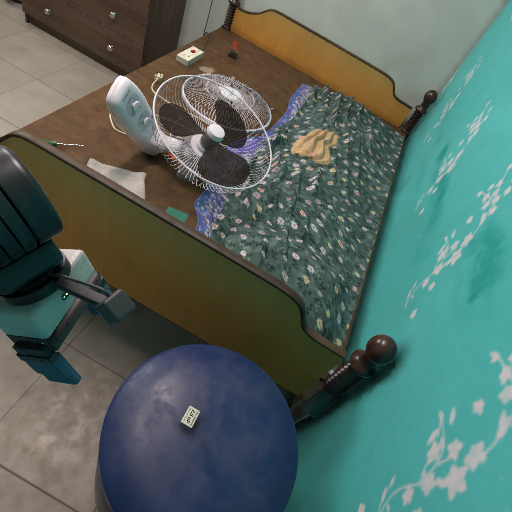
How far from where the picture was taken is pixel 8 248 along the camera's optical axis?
331 millimetres

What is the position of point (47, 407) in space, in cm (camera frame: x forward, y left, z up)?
(131.0, 68.7, -49.9)

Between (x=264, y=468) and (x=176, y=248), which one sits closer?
(x=264, y=468)

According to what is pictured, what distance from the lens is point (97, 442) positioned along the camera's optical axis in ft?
4.258

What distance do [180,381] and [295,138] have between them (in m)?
1.404

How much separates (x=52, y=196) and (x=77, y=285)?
82.9cm

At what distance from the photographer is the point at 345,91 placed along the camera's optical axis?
244.4 centimetres

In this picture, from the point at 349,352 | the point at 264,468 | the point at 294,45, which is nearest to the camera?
the point at 264,468

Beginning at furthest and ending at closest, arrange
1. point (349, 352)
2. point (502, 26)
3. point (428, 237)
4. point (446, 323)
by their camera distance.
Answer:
point (502, 26) → point (349, 352) → point (428, 237) → point (446, 323)

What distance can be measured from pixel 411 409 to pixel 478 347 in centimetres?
19.1

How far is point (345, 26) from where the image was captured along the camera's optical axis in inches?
91.09

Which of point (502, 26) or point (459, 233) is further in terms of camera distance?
point (502, 26)

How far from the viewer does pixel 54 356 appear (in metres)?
0.404

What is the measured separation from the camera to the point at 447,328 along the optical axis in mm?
839

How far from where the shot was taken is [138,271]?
1.159 metres

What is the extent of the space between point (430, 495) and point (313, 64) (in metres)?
2.367

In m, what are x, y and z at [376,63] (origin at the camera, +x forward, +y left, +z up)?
(2.373, -0.720, 1.150)

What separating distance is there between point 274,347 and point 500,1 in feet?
6.922

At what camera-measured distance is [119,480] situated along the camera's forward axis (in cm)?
69.2

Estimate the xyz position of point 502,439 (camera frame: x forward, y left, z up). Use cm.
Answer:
(54.9, -34.0, -25.3)

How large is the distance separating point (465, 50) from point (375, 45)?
48.2cm

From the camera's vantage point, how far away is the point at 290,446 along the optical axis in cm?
83.2

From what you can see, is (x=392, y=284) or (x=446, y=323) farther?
(x=392, y=284)
